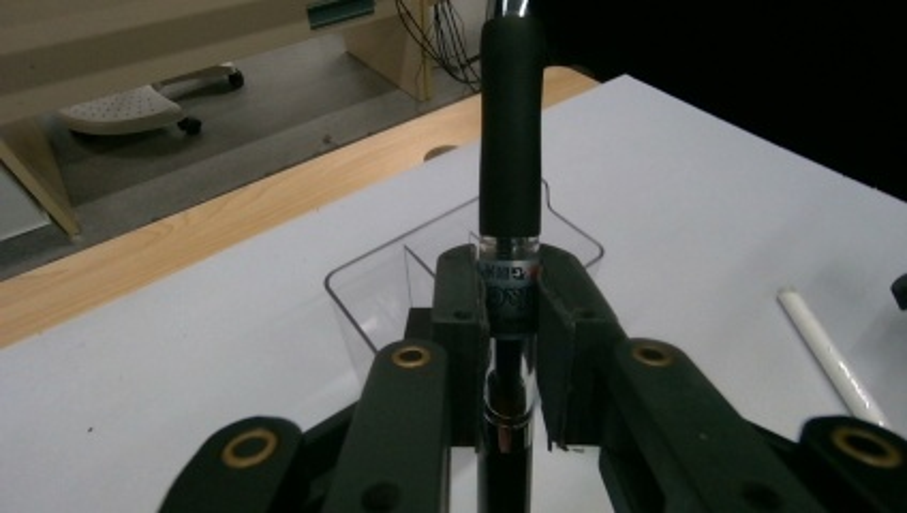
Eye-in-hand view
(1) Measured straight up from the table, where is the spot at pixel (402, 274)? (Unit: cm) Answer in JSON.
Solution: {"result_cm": 7.8}
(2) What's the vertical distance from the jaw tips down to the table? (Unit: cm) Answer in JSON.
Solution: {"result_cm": 16.9}
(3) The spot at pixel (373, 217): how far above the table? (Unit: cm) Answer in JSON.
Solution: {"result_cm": 0.0}
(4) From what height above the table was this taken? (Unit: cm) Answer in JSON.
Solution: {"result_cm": 25.7}
